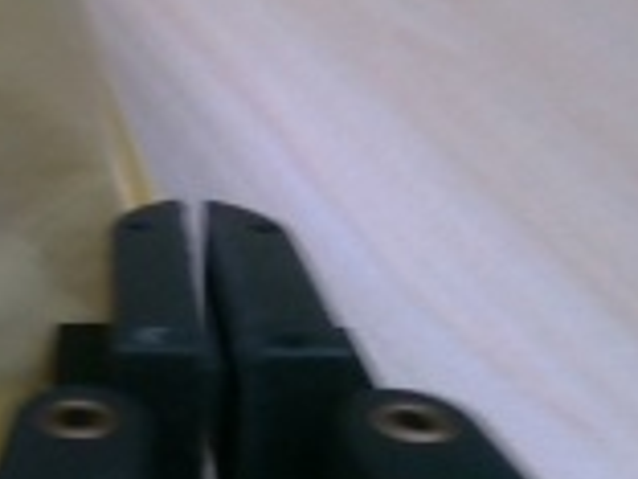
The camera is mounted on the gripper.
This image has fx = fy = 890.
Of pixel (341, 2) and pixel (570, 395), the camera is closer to pixel (570, 395).
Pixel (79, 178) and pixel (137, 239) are 84 millimeters apart.
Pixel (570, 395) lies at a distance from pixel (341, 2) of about 123 millimeters.
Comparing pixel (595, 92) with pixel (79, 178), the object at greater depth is pixel (595, 92).
